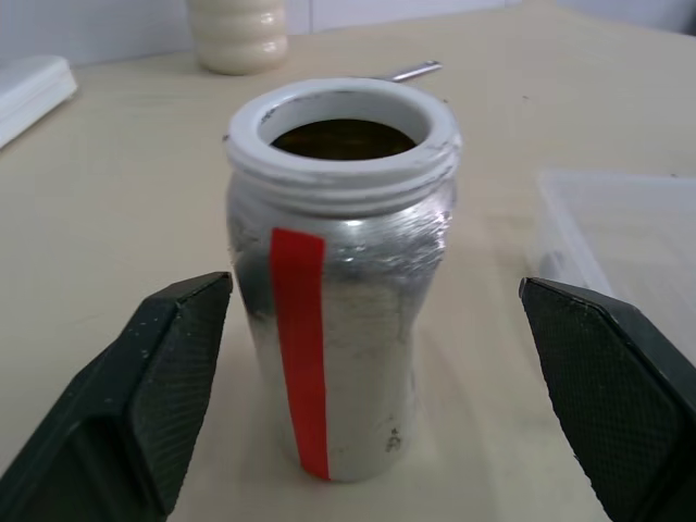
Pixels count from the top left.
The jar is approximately 4.1 centimetres in width.
